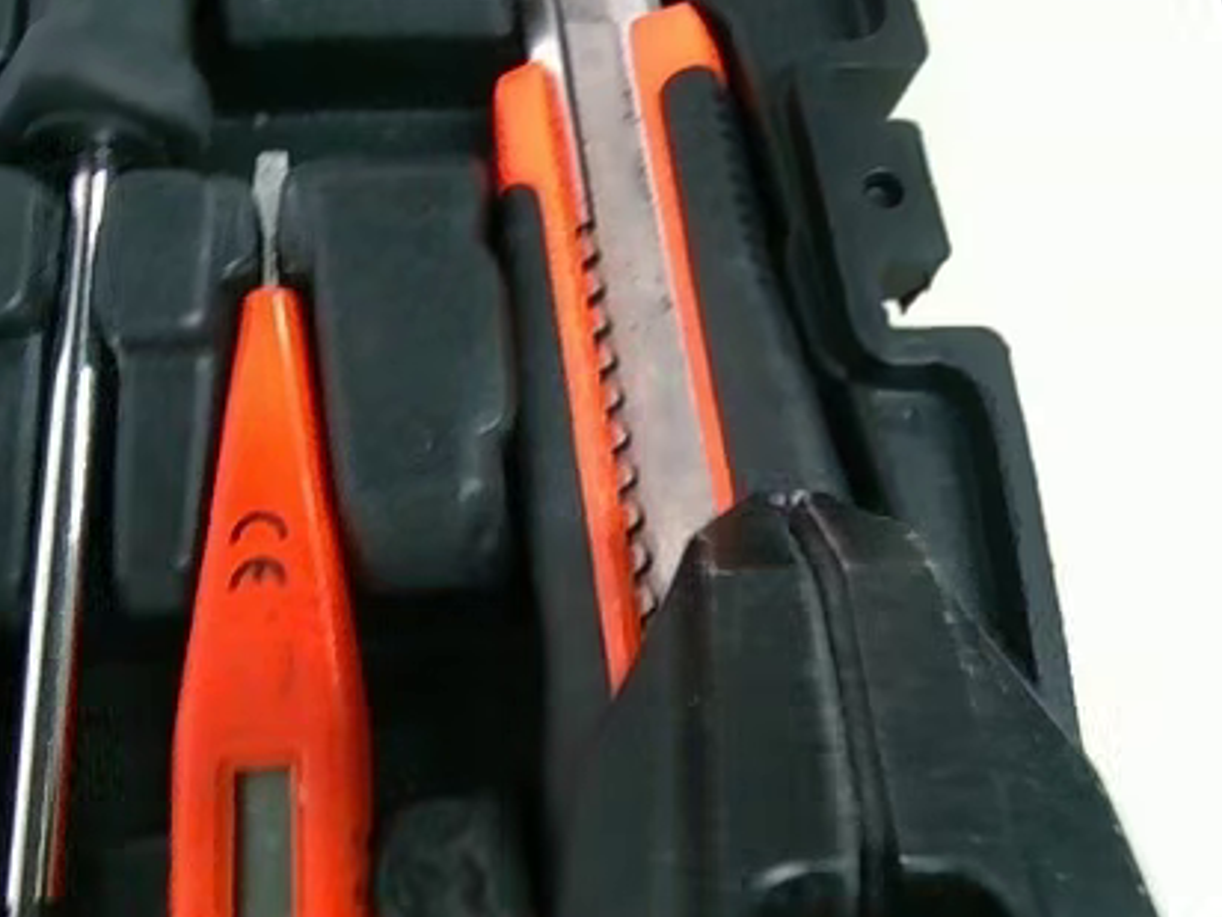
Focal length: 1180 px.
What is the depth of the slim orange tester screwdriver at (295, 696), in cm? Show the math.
Physical size ≈ 1.7 cm
Edge pixels: (179, 695), (366, 697)
Size in the image = √((366 − 179)² + (697 − 695)²) = 187 px
Distance from the camera = focal length × physical size ÷ size in the image = 1180 × 1.7 ÷ 187 = 10.7 cm
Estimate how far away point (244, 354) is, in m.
0.120
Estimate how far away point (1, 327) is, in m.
0.118
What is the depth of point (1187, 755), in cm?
14.1
